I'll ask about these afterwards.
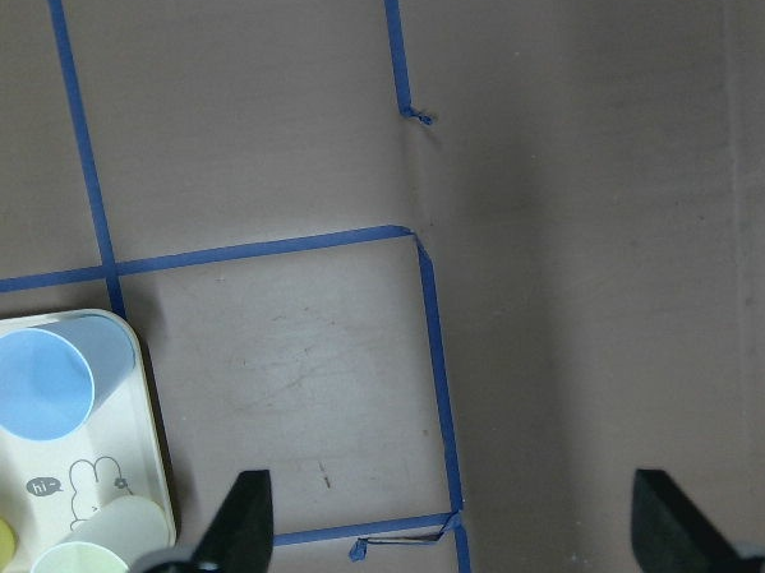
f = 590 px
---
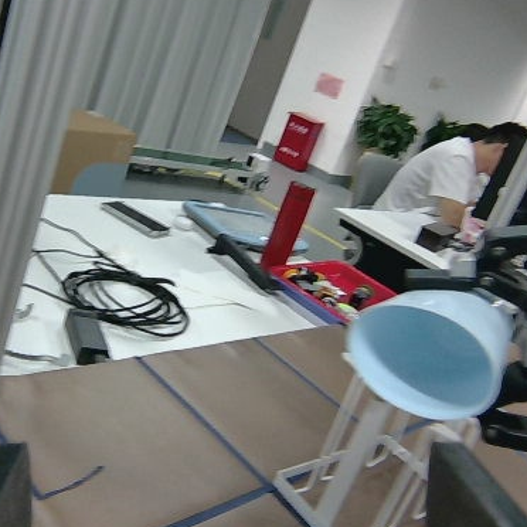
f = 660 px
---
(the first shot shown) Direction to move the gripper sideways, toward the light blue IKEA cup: left.
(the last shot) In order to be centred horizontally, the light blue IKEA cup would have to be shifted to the left.
